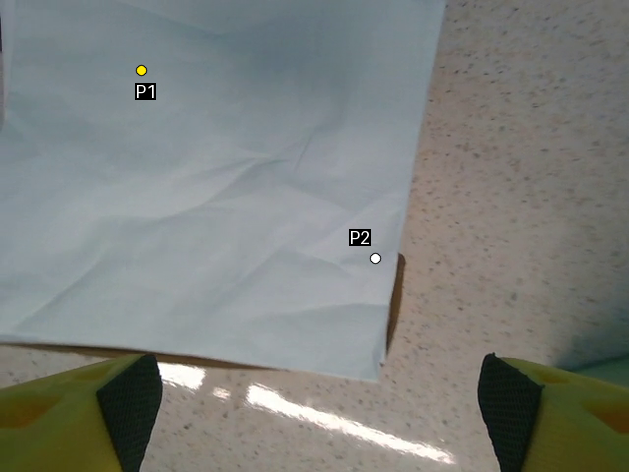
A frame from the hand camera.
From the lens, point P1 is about 18.2 cm away.
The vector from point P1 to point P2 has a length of 14.8 cm.
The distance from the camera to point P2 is 20.0 cm.
